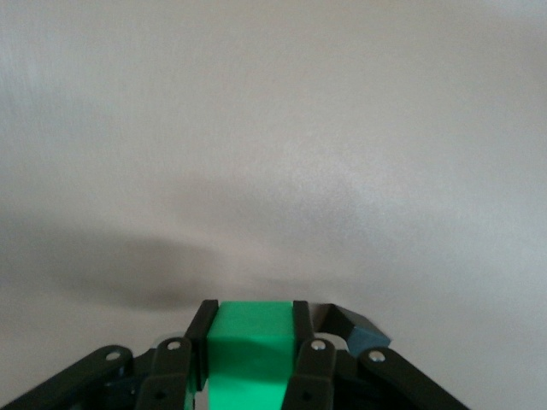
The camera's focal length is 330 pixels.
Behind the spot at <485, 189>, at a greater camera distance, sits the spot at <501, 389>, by 4.6cm.
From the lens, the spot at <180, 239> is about 21.4cm away.
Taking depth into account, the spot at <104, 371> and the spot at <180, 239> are 11.6cm apart.
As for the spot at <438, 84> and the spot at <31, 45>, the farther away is the spot at <438, 84>.
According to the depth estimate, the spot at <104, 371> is 10.2cm from the camera.
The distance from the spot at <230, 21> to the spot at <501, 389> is 39.5cm.
